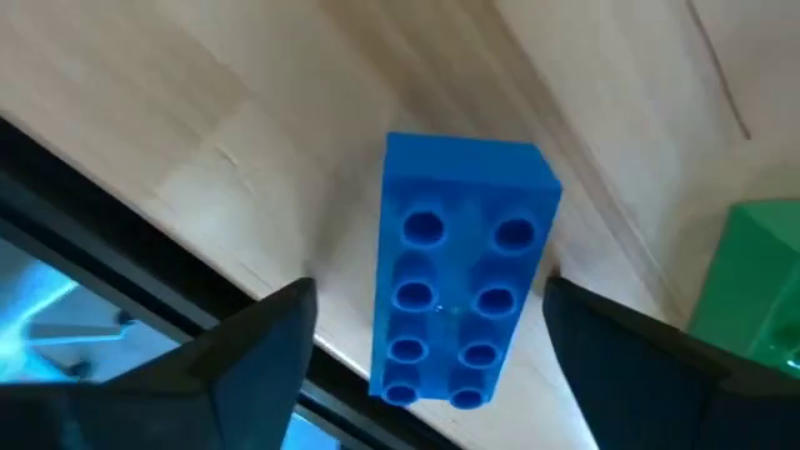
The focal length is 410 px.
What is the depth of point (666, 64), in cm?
7.7
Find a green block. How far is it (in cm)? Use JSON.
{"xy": [750, 288], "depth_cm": 9.3}
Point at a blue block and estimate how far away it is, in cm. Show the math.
Position in the image: (463, 306)
Edges: (378, 268), (532, 279)
Span in the image = √((532 - 378)² + (279 - 268)²) = 154 px
Physical span ≈ 3.2 cm
Depth = focal length · physical span / span in the image = 410 · 3.2 / 154 = 8.5 cm
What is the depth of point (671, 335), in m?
0.070
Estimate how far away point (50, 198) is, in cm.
9.3
